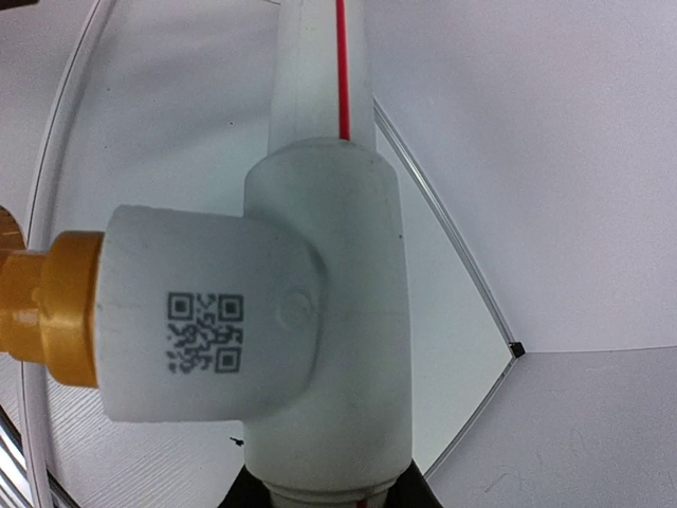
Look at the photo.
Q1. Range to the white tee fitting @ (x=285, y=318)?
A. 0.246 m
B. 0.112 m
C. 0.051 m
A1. C.

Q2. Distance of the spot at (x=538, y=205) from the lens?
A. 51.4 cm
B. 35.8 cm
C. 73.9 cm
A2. A.

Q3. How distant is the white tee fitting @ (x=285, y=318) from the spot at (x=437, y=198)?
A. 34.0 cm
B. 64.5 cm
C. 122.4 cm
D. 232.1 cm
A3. B.

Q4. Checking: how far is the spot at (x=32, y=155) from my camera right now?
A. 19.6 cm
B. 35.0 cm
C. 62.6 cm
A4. B.

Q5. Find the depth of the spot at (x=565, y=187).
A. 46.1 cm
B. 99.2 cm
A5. A.

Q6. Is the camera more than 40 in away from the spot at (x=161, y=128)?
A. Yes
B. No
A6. B.

